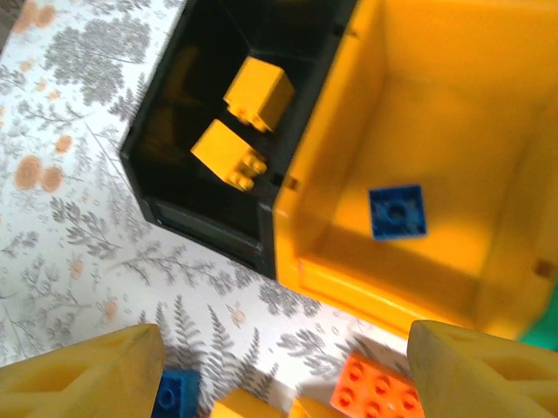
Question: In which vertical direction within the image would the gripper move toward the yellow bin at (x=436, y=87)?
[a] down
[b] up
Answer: b

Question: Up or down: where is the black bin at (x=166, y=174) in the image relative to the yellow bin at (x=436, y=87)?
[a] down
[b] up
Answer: a

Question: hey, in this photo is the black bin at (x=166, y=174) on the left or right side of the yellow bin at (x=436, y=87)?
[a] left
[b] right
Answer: a

